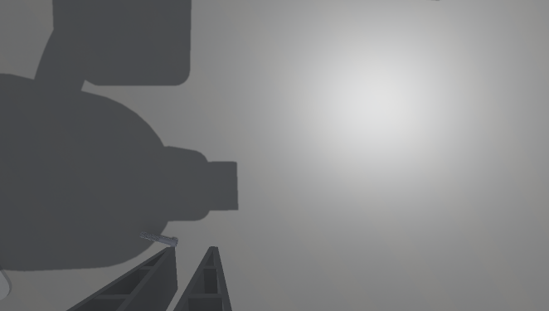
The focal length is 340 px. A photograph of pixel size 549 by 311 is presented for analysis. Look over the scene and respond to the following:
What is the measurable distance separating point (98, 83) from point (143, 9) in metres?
0.04

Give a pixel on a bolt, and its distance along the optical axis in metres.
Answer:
(160, 239), 0.173 metres

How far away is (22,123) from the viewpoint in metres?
0.17

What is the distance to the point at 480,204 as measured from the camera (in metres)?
0.17

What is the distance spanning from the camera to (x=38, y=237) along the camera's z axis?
0.587 feet

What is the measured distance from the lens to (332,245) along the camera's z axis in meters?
0.17

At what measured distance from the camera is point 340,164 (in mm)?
164

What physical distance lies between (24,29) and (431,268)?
0.23 meters

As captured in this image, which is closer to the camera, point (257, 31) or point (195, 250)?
point (257, 31)

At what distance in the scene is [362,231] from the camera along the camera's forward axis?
171 mm

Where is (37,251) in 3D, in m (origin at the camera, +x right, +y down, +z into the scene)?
(-0.121, 0.049, 0.181)

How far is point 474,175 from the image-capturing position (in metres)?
0.16

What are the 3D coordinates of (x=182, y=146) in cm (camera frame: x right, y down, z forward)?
(-4.4, -0.5, 16.5)

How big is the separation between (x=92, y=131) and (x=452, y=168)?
0.576ft

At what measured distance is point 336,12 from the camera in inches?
5.85

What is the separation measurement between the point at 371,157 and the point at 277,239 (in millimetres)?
63
